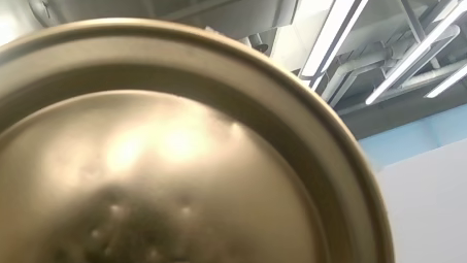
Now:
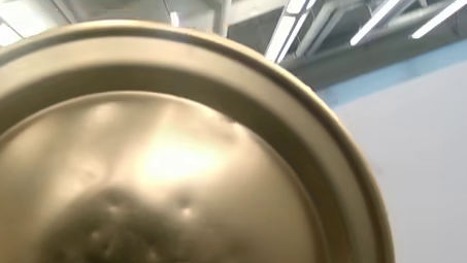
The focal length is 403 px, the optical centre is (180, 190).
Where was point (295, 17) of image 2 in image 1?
[310, 79]
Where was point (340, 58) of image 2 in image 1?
[356, 116]
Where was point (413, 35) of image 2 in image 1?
[428, 95]
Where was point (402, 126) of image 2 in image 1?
[422, 195]
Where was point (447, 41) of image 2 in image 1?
[463, 101]
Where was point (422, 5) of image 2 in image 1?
[434, 67]
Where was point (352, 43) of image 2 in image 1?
[367, 103]
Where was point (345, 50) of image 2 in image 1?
[361, 109]
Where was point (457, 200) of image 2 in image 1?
out of view
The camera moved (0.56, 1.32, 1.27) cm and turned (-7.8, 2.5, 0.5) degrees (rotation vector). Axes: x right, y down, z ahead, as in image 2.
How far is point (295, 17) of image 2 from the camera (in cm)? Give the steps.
Same point in image 1: (310, 79)
Lens distortion: small
Without the rotation = (310, 79) rotated by (7.8, -2.5, -0.5) degrees = (295, 18)
Disparity in y = 18 - 17 = 1 px, too small to triangulate
Depth ≈ 262.3 cm
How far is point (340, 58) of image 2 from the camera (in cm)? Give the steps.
Same point in image 1: (356, 116)
Lens distortion: small
Without the rotation = (356, 116) rotated by (7.8, -2.5, -0.5) degrees = (340, 58)
Disparity in x = 340 - 340 = 0 px, too small to triangulate
Depth ≈ 390.7 cm
